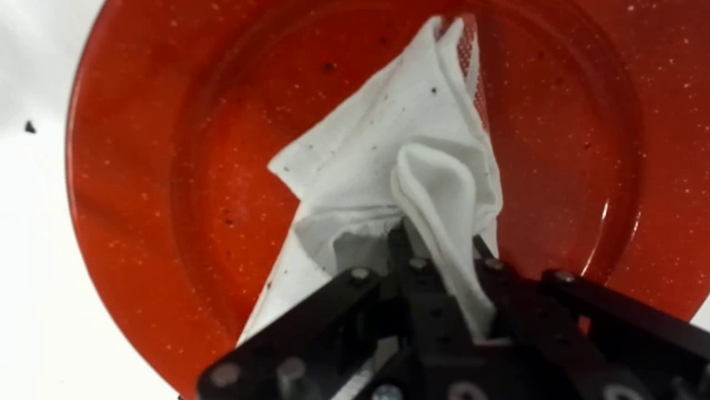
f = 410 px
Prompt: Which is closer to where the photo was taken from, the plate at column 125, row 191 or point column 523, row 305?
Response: point column 523, row 305

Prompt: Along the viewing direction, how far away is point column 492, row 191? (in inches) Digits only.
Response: 5.8

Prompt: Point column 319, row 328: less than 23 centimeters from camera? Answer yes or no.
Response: yes

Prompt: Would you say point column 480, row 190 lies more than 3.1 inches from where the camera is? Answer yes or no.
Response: yes

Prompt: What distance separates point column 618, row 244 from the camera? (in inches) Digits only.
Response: 7.0

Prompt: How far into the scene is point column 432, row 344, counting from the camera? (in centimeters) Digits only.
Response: 8.7

